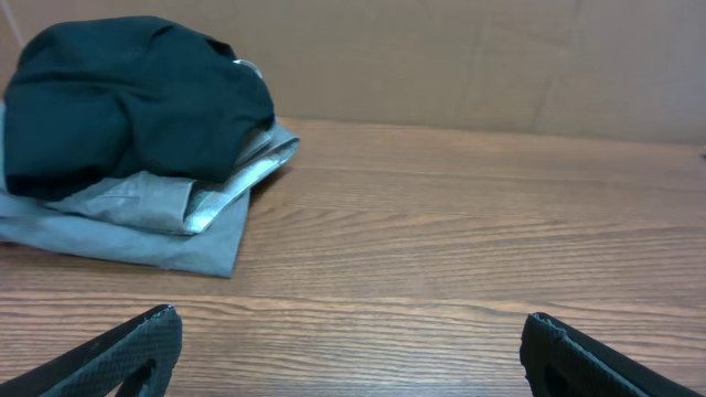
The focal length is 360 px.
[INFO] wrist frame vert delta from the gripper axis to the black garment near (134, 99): Up: 1.5 cm.
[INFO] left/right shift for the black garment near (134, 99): Left: 18.7 cm.
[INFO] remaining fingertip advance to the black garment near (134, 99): 23.7 cm.
